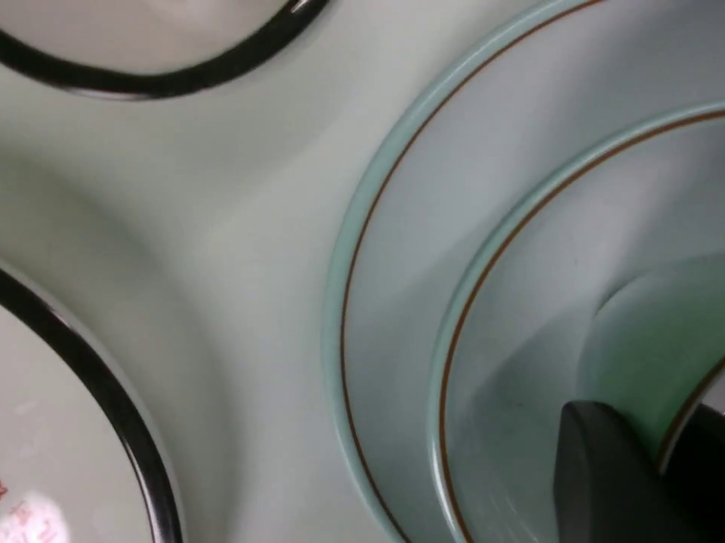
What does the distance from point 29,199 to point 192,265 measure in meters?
0.04

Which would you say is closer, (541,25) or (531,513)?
(541,25)

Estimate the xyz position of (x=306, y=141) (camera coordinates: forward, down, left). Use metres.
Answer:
(0.179, -0.034, 0.015)

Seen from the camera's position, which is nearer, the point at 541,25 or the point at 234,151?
the point at 541,25

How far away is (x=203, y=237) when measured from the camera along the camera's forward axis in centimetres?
18.4

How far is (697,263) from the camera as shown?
0.18 m

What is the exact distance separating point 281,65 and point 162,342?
8.2 centimetres

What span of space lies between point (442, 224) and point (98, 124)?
0.305 feet

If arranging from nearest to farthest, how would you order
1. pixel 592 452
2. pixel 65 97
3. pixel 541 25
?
pixel 592 452, pixel 541 25, pixel 65 97

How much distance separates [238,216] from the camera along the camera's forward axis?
183 millimetres

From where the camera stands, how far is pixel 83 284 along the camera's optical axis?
0.609ft

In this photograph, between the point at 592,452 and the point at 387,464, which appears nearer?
the point at 592,452

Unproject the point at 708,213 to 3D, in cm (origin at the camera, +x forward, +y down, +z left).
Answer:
(17.0, -1.4, -8.6)

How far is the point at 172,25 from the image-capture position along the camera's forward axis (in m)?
0.17

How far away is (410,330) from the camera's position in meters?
0.17

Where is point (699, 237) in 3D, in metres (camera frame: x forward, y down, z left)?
(0.172, -0.008, -0.085)

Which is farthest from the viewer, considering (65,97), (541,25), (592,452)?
(65,97)

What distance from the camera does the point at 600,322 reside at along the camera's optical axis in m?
0.18

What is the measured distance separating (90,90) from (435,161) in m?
0.09

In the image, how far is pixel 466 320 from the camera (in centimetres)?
17.0

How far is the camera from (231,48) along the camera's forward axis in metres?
0.17

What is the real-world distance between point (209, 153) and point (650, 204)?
0.11 meters

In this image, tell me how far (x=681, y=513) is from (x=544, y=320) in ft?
0.29
